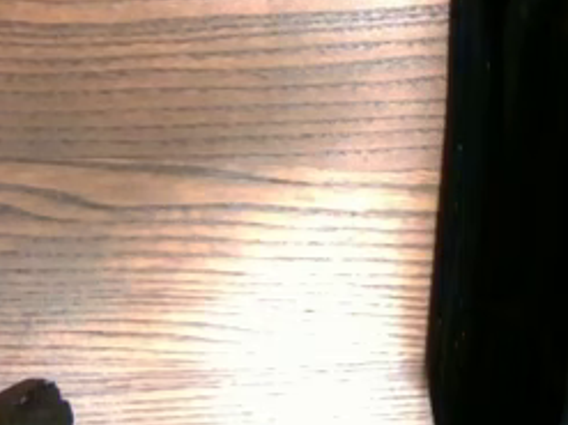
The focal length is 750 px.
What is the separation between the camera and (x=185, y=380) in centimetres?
26.8

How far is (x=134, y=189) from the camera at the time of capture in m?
0.24

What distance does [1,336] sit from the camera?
254 mm

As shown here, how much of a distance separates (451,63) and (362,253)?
0.235 ft

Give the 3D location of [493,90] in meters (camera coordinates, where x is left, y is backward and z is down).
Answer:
(-0.069, -0.237, -0.040)

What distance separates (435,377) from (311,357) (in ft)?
0.15

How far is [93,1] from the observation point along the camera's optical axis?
21.7cm

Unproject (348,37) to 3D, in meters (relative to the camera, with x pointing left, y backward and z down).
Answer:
(-0.020, -0.228, -0.054)

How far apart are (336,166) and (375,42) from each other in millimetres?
42

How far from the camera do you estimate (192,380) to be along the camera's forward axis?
26.9 centimetres

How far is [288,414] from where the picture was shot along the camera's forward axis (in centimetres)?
27.9

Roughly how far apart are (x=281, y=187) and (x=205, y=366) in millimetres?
69

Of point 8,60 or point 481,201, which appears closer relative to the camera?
point 8,60

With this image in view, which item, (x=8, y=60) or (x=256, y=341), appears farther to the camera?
(x=256, y=341)

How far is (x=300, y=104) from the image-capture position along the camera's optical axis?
234 millimetres

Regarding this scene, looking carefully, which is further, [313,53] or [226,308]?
[226,308]

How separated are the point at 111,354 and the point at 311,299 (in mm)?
67

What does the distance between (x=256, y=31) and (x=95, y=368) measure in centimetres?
12.3

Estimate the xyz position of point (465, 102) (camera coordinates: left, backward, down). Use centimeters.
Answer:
(-6.0, -23.8, -3.6)

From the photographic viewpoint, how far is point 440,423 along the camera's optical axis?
28.4 centimetres

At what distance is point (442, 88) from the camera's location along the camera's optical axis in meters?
0.24
